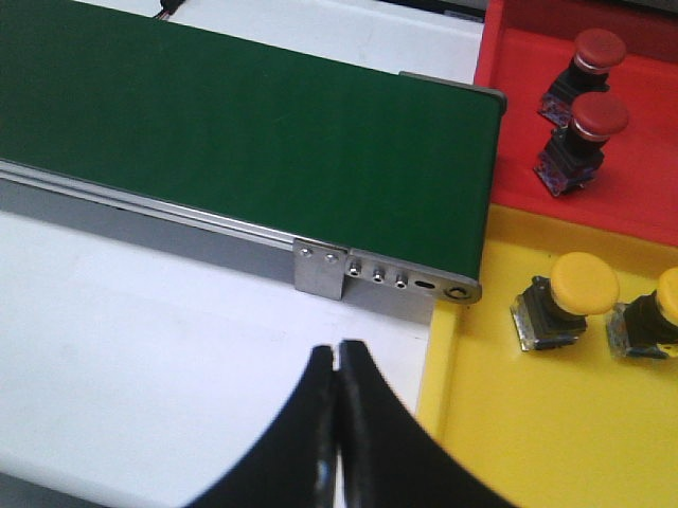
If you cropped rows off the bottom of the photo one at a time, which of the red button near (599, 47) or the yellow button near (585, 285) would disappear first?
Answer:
The yellow button.
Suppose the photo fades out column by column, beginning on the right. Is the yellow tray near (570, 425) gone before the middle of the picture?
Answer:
Yes.
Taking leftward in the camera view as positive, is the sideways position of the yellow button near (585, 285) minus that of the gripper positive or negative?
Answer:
Negative.
